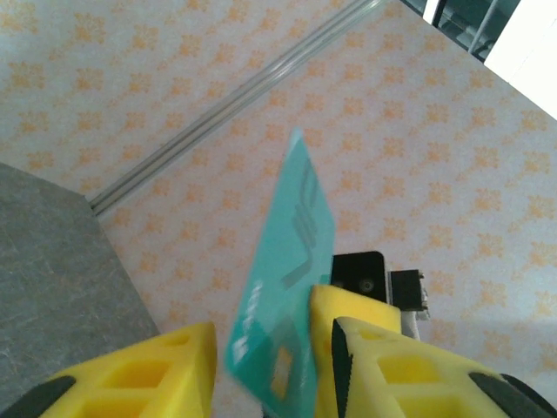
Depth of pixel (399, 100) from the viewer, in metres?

Roughly 0.804 m from the viewpoint.

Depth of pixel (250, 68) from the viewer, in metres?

Roughly 0.825 m from the viewpoint.

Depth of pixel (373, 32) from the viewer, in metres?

Roughly 0.863 m from the viewpoint.

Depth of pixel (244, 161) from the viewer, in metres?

Roughly 0.837 m from the viewpoint.

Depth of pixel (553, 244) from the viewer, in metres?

Roughly 0.666 m from the viewpoint.

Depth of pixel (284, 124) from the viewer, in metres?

Roughly 0.844 m from the viewpoint.

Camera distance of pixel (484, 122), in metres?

It's about 0.751 m away.

